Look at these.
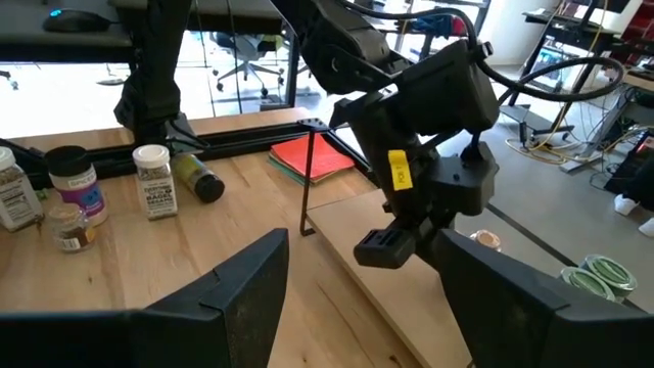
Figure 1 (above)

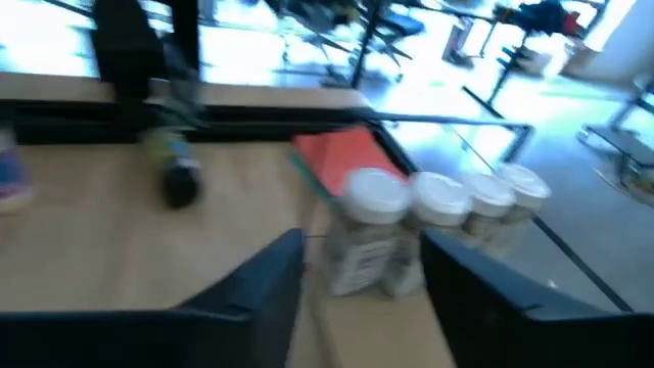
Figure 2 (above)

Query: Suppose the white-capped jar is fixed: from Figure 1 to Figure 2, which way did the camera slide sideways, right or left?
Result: Left.
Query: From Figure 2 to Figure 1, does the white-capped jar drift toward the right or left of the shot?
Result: Left.
